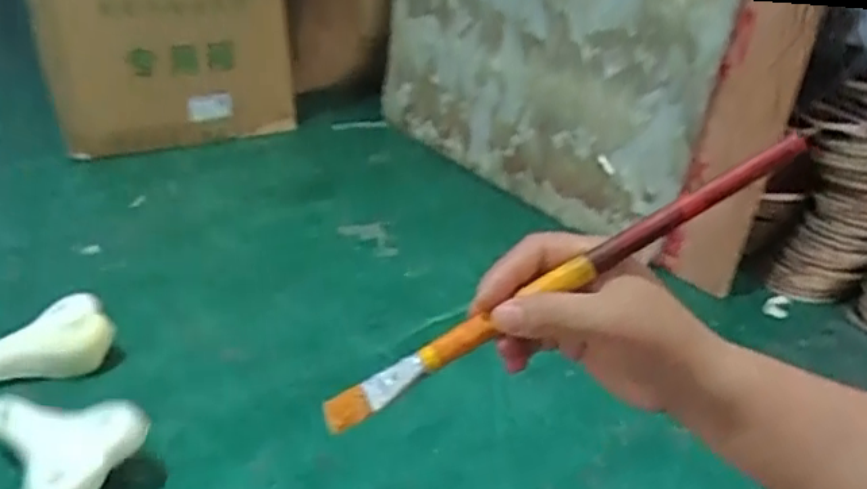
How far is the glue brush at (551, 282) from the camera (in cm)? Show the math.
Edges: (327, 420), (812, 137)
Actual size parallel to the image plane ≈ 29.1 cm
Size in the image = √((812 - 327)² + (420 - 137)²) = 562 px
Focal length ≈ 760 px
Distance = focal length · actual size / size in the image = 760 · 29.1 / 562 = 39.4 cm
